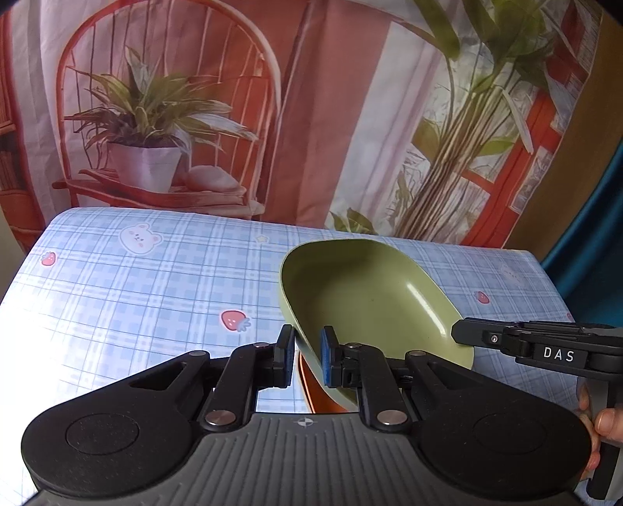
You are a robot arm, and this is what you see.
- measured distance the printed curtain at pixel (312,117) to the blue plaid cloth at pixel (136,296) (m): 0.312
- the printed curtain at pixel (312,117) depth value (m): 0.370
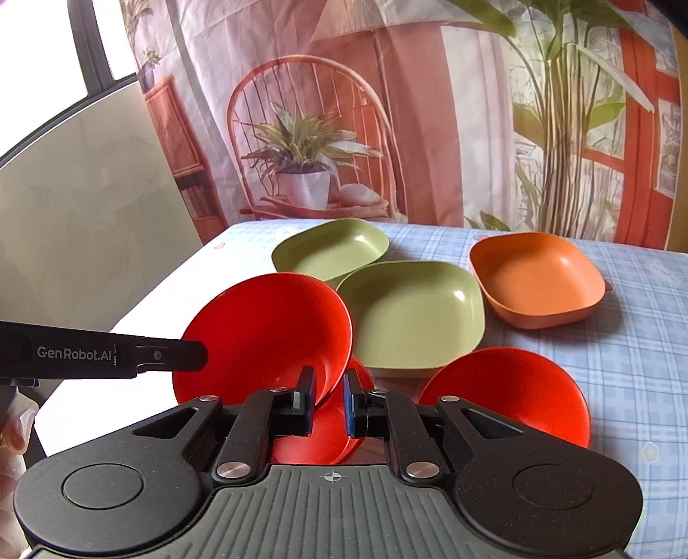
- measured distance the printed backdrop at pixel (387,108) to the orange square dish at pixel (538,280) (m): 0.367
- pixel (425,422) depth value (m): 0.081
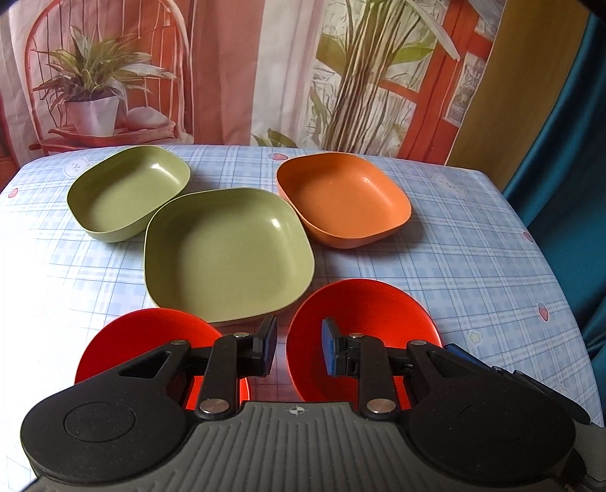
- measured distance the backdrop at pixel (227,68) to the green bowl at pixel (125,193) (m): 0.254
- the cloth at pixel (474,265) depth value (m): 0.300
